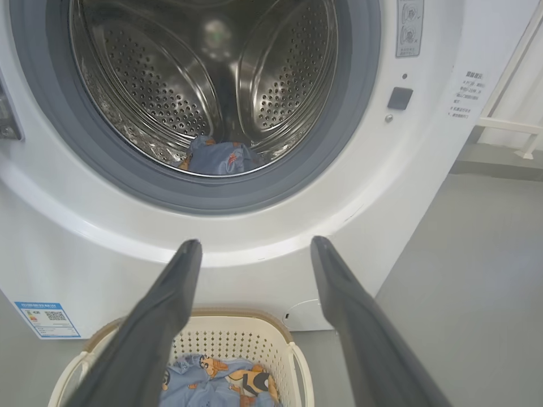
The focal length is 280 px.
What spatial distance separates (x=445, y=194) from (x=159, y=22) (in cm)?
111.9

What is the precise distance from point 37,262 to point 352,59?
44.2cm

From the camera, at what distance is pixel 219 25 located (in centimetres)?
50.2

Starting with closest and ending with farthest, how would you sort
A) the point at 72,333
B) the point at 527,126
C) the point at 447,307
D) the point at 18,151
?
the point at 18,151 → the point at 72,333 → the point at 447,307 → the point at 527,126

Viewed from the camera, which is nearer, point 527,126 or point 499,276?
point 499,276

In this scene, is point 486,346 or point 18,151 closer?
point 18,151

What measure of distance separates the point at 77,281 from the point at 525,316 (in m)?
0.945

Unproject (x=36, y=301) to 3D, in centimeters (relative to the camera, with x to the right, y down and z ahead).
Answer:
(-34.2, 14.3, 38.9)

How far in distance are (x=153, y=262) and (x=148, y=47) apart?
41.9cm

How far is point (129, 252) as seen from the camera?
0.356 m

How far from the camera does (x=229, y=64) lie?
0.554 meters

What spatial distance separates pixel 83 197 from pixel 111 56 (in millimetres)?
366

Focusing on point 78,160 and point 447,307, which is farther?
point 447,307

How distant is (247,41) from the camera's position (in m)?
0.528

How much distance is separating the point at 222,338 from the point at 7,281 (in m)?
0.315

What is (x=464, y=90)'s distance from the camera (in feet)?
0.924

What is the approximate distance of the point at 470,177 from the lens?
50.58 inches

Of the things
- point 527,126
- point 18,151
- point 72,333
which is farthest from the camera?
point 527,126

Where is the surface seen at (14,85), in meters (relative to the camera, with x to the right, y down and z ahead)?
(-0.232, -0.107, 0.233)

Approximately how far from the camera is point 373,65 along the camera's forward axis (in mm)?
271

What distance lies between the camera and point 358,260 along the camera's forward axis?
1.402 feet

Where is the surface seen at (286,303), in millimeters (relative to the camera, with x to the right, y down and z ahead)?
(24, 169, 474)

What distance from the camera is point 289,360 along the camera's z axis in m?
0.391
